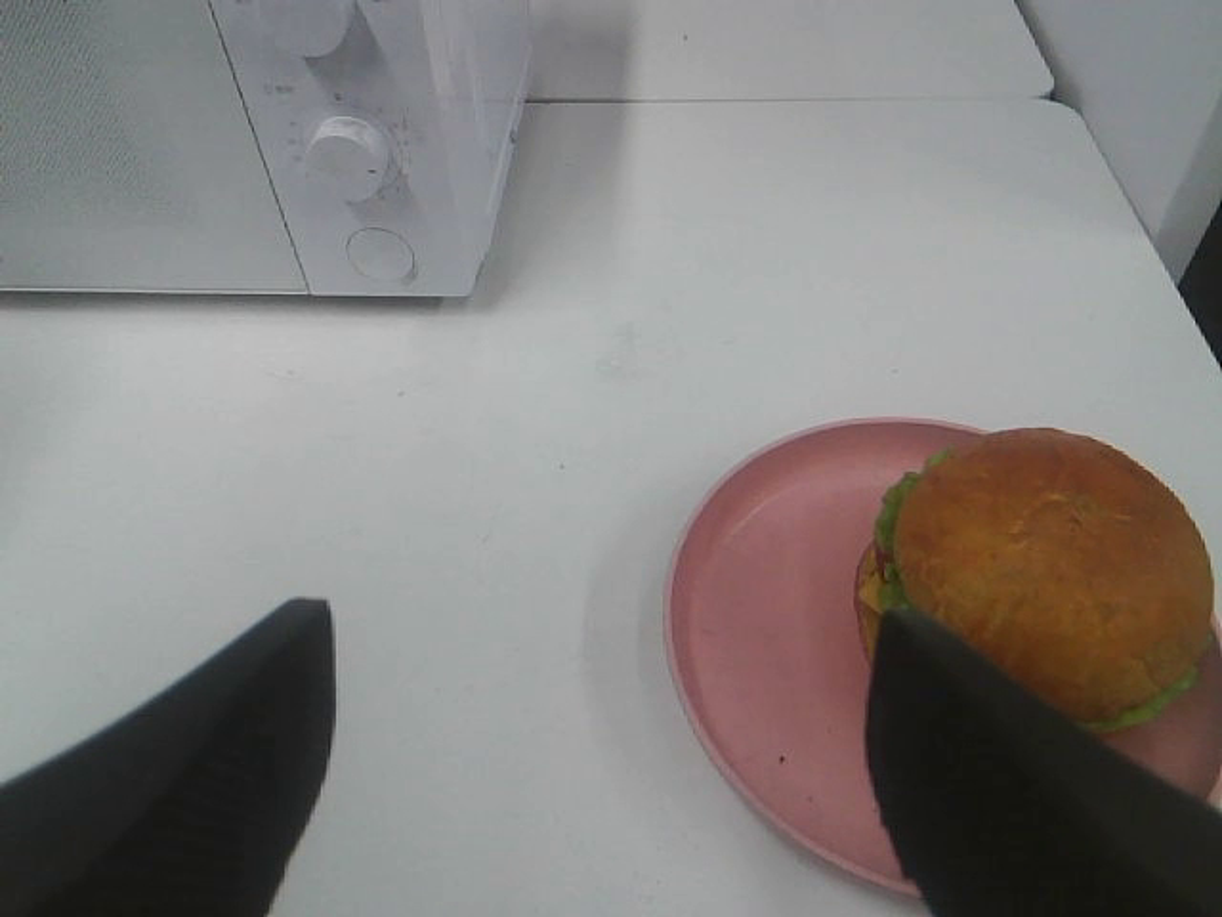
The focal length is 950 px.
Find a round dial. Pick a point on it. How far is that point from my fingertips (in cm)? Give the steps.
Where the fingertips would meet: pixel (613, 672), depth ≈ 12.0 cm
Round dial: pixel (350, 157), depth ≈ 44.4 cm
Ahead = object depth - fingertip depth = 44.4 - 12.0 = 32.4 cm
Right of the fingertips ≈ -12.1 cm
Down from the fingertips ≈ -15.5 cm
Total distance = √(ahead² + right² + down²) = √(32.4² + (-12.1)² + (-15.5)²) = 37.9 cm
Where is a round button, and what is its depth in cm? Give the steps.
Location: (379, 253)
Edges: (348, 254), (413, 254)
Apparent size = 413 - 348 = 65 px
Physical size ≈ 3.4 cm
Depth = focal length × physical size / apparent size = 950 × 3.4 / 65 = 49.7 cm
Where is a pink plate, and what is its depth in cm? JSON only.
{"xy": [770, 669], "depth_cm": 38.3}
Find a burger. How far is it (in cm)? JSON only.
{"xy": [1033, 539], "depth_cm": 31.2}
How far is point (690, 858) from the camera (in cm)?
34.0
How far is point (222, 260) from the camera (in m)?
0.512
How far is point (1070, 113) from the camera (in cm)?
64.7
